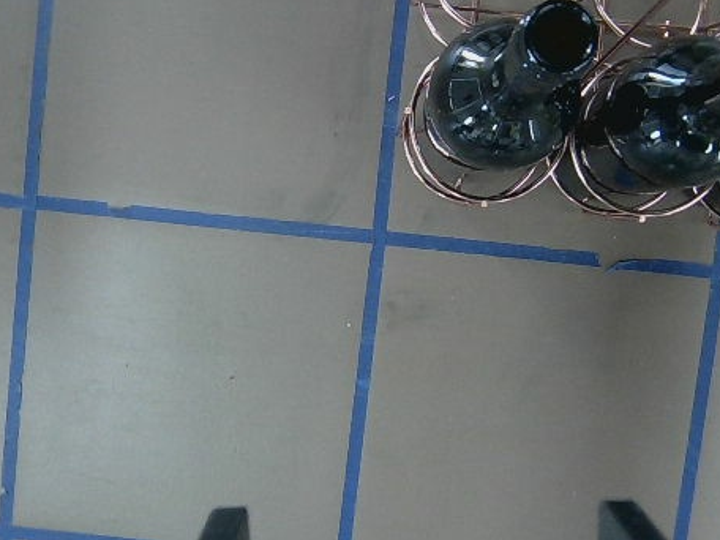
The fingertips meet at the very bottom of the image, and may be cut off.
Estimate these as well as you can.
[request] Lateral shift needed to align the end effector with the black wine bottle at 501,109? (in cm) Tell me briefly.
[reply] It's 4.7 centimeters right.
[request] How far past the fingertips, in the pointing direction, is the black wine bottle at 501,109? (in cm) Tell me briefly.
[reply] It's 17.6 centimeters.
